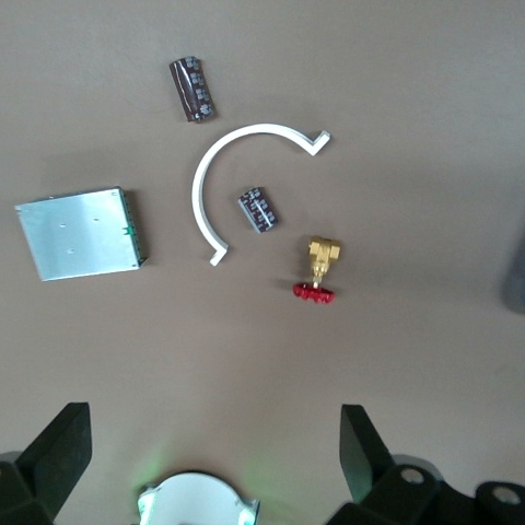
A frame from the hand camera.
(1) To push the white curved bracket toward the dark brown cylindrical capacitor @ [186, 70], which side of the white curved bracket does my hand go on, left or right, from the camera's view?
Solution: right
(2) If a scanner swept across the photo starting from its right edge, which would it reach first, the dark brown cylindrical capacitor or the white curved bracket?
Solution: the white curved bracket
